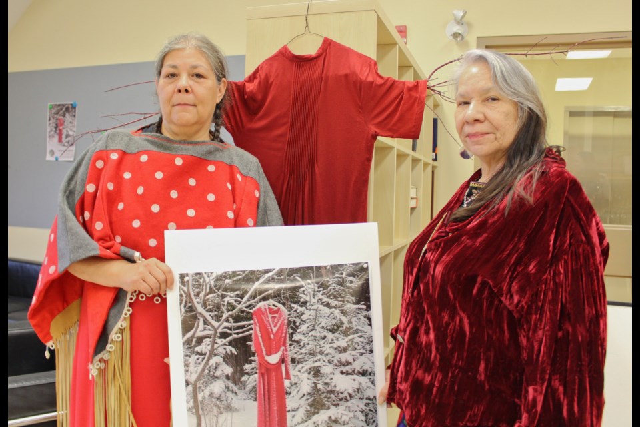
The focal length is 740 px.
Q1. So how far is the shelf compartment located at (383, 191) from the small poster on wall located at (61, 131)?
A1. My estimate is 2.14 m.

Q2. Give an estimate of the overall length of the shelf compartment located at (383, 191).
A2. Probably 0.34 m.

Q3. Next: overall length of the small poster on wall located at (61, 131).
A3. I make the small poster on wall located at (61, 131) about 0.30 m.

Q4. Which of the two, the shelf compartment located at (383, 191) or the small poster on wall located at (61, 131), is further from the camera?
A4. The small poster on wall, I'd say.

